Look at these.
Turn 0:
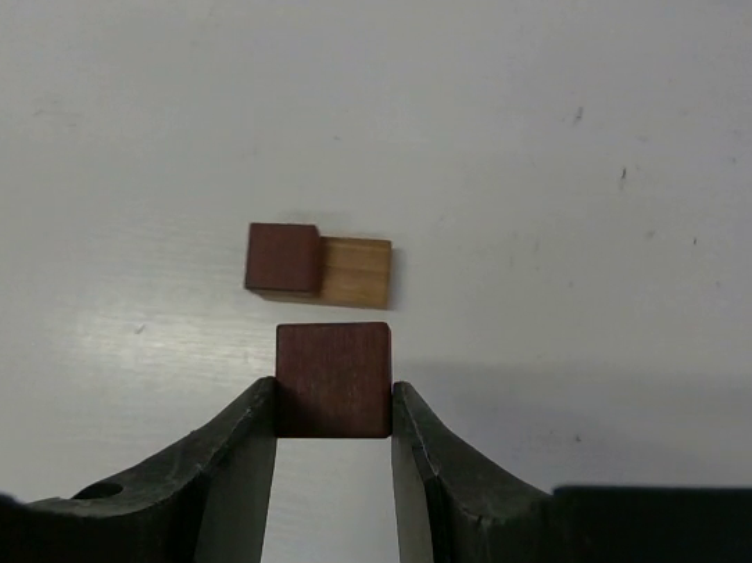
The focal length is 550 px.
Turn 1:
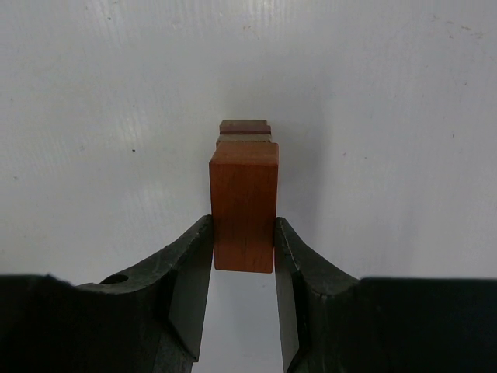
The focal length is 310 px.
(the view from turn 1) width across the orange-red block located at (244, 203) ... 0.030 meters
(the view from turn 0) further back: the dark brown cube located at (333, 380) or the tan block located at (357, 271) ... the tan block
